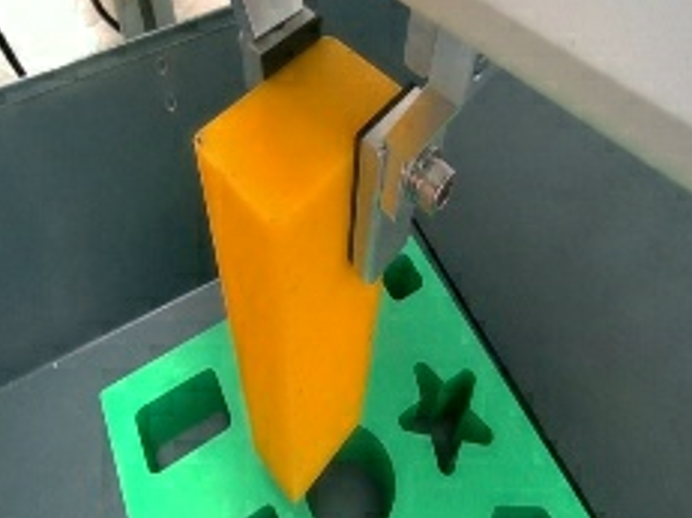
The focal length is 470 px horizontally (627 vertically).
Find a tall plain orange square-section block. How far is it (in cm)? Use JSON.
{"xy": [277, 166], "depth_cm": 12.2}
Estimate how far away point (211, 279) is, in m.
0.39
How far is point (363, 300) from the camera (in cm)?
17.8
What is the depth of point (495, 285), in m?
0.36
